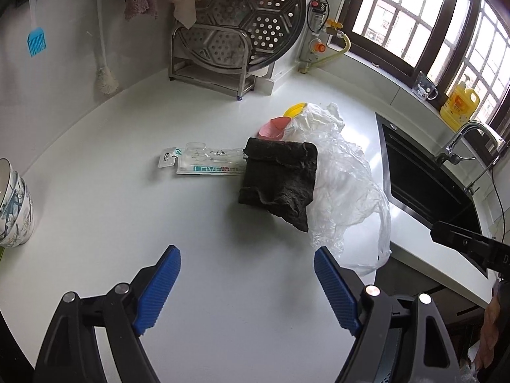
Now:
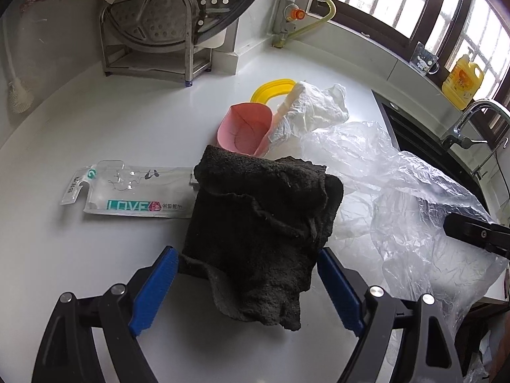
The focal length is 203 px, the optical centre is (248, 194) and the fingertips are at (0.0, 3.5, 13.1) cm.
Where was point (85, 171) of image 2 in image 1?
[173, 150]
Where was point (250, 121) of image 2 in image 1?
[281, 128]
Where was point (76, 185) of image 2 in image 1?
[169, 157]
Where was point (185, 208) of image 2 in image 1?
[242, 169]
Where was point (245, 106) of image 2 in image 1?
[279, 119]
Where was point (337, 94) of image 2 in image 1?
[332, 109]
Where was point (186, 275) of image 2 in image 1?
[243, 204]
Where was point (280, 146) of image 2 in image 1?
[291, 135]
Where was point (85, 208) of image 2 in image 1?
[177, 170]
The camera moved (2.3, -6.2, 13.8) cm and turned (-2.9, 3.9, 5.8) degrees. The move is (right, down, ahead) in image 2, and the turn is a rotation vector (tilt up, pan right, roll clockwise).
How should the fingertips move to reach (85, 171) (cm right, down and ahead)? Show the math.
Match in image 1: (173, 150)
Lens distortion: too large to triangulate
Depth ≈ 16.3 cm
Right of the camera ≈ -17.1 cm
Down from the camera ≈ -2.4 cm
Offset = (right, down, depth) − fingertips = (-17.1, -2.4, 16.3) − (0.0, 3.5, 13.1) = (-17.1, -5.9, 3.2) cm
Between the fingers? no
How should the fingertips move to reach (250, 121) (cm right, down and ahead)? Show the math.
Match in image 1: (281, 128)
Lens distortion: too large to triangulate
Depth ≈ 23.5 cm
Right of the camera ≈ 0.3 cm
Down from the camera ≈ -8.8 cm
Offset = (right, down, depth) − fingertips = (0.3, -8.8, 23.5) − (0.0, 3.5, 13.1) = (0.3, -12.3, 10.4) cm
Between the fingers? no
